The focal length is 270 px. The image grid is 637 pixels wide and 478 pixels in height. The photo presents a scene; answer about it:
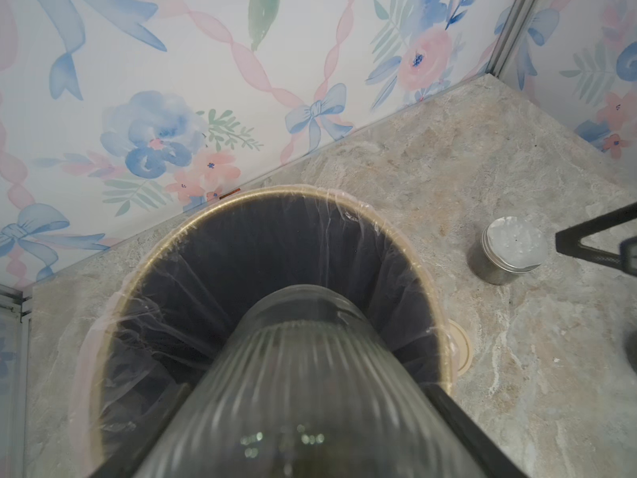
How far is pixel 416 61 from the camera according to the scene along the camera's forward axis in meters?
0.589

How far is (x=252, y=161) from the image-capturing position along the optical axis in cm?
56.6

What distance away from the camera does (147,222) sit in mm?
551

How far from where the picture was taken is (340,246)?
0.222 meters

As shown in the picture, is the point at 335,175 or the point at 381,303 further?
the point at 335,175

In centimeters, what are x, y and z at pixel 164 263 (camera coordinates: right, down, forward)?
(-11.6, 1.7, 20.1)

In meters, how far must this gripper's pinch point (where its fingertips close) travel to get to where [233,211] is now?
0.157

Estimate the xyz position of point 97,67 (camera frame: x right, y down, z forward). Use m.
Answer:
(-0.285, -0.208, 0.348)

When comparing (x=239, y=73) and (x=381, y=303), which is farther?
(x=239, y=73)

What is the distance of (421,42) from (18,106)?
673 millimetres

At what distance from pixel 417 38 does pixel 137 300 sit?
64.7 cm

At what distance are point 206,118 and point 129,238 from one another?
284 mm

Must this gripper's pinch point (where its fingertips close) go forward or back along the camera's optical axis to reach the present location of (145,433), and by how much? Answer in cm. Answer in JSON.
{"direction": "back", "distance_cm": 2.8}

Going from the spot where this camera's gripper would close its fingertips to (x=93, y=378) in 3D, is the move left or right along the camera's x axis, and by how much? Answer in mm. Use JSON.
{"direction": "left", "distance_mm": 139}

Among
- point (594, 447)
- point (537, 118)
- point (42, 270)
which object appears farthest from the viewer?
point (537, 118)

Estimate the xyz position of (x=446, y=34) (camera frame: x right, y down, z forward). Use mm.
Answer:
(272, -408, 576)

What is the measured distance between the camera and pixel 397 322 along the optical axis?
0.189 metres

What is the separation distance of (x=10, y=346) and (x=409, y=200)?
2.539 feet

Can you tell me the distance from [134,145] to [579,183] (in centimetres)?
78.8

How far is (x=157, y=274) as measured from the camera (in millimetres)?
199

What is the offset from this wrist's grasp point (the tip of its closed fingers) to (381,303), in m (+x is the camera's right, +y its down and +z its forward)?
(0.050, -0.003, 0.120)

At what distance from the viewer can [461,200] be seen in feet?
1.651

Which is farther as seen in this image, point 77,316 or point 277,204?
point 77,316

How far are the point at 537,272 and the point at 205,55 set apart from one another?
60.1 cm

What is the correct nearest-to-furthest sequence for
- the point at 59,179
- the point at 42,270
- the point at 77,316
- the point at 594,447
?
the point at 594,447 → the point at 59,179 → the point at 77,316 → the point at 42,270

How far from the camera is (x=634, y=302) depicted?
0.397 m

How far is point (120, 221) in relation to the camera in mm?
520
